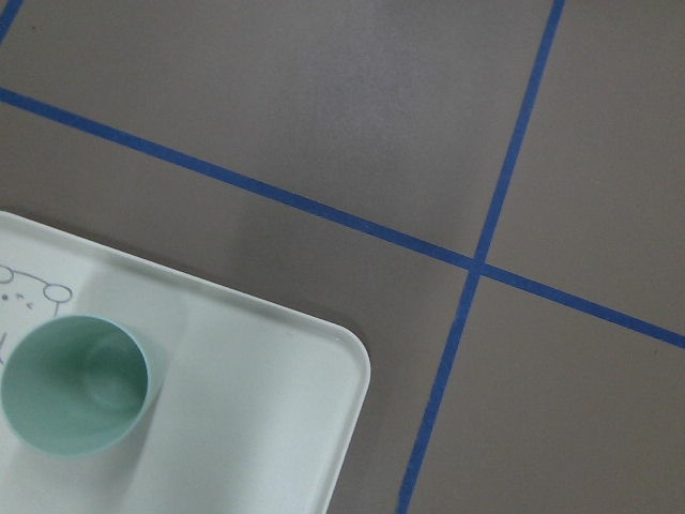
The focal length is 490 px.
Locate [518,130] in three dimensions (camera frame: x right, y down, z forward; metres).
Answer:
(0.145, -0.104, 0.408)

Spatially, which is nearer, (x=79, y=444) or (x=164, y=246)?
(x=79, y=444)

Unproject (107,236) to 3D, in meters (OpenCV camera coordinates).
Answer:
(-0.170, -0.014, 0.357)

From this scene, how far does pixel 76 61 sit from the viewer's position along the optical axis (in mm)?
370

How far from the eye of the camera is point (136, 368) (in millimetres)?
345

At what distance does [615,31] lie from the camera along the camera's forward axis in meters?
0.432

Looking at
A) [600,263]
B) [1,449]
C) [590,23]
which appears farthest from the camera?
[590,23]

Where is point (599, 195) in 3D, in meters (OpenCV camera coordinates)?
(0.214, -0.050, 0.410)

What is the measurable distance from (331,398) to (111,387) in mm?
153

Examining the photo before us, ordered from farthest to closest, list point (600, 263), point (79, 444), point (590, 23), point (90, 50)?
point (590, 23)
point (600, 263)
point (90, 50)
point (79, 444)

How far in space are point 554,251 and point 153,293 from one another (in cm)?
31.2

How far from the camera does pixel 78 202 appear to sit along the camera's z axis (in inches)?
14.07

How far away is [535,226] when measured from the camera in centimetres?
40.0

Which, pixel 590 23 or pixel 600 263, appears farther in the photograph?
pixel 590 23

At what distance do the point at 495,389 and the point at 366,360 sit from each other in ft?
0.347

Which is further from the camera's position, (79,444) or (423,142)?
(423,142)

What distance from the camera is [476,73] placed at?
410 millimetres

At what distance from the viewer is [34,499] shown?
12.89 inches

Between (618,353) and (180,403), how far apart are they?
0.339 m

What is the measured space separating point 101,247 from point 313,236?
149 mm

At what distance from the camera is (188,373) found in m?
0.350

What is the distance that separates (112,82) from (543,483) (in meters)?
0.445

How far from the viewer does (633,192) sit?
0.414m
